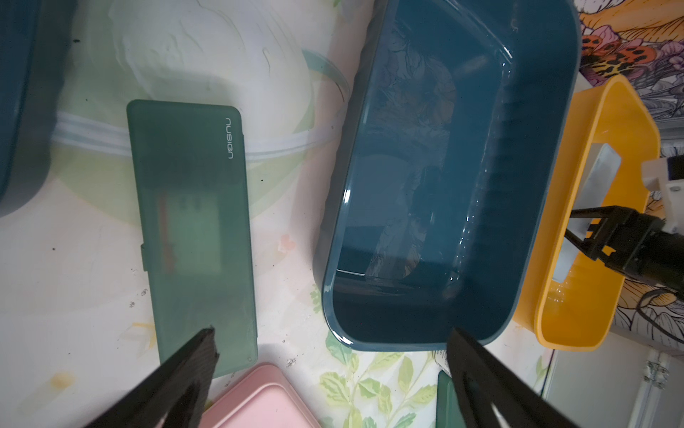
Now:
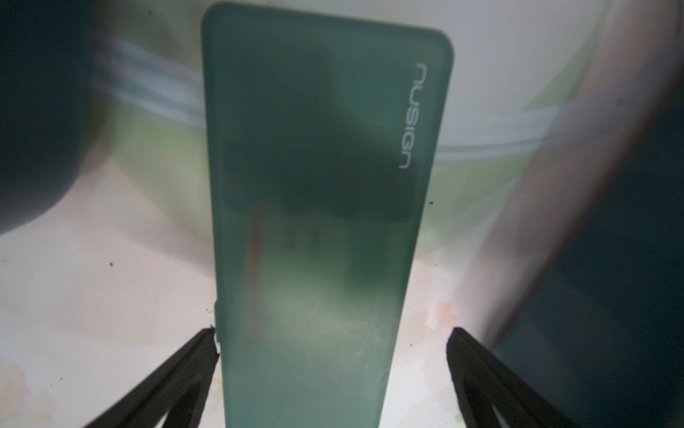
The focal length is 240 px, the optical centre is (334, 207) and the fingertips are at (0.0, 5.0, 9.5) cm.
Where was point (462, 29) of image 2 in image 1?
[253, 102]
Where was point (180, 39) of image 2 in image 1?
[104, 112]
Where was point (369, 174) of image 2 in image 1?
[217, 163]
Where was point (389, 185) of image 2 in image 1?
[228, 167]
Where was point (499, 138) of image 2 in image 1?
[286, 146]
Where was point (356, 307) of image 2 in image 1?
[225, 237]
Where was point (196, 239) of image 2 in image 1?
[120, 221]
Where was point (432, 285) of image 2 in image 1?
[275, 225]
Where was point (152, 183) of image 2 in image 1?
[88, 189]
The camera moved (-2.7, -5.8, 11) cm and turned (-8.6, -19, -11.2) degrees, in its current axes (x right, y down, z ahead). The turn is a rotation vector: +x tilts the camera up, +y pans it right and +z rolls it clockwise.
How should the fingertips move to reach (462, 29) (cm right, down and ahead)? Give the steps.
Same point in image 1: (253, 102)
Lens distortion: small
Corrected for the turn = (253, 102) rotated by (8.6, 19, 11.2) degrees = (358, 54)
Shift in x = 358 - 462 = -104 px
Pixels from centre = 358 - 334 = 24 px
Depth = (focal length * move right - pixels from centre * move ahead) / shift = (240 * (-2.7) - 24 * 11) / (-104) = (-648 - 264) / (-104) = -912 / (-104) = 8.8 cm
Right of the camera ≈ 4.7 cm
Down from the camera ≈ -6.1 cm
Offset = (right, down, depth) - fingertips = (4.7, -6.1, 8.8) - (0.0, 5.0, 9.5) = (4.7, -11.1, -0.7) cm
Between the fingers? no
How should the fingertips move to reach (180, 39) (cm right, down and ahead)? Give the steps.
Same point in image 1: (104, 112)
Lens distortion: small
Corrected for the turn = (104, 112) rotated by (8.6, 19, 11.2) degrees = (233, 61)
Shift in x = 233 - 180 = 53 px
Pixels from centre = 233 - 334 = -101 px
Depth = (focal length * move right - pixels from centre * move ahead) / shift = (240 * (-2.7) - (-101) * 11) / 53 = (-648 - (-1111)) / 53 = 463 / 53 = 8.7 cm
Right of the camera ≈ -5.6 cm
Down from the camera ≈ -5.7 cm
Offset = (right, down, depth) - fingertips = (-5.6, -5.7, 8.7) - (0.0, 5.0, 9.5) = (-5.6, -10.7, -0.8) cm
Between the fingers? no
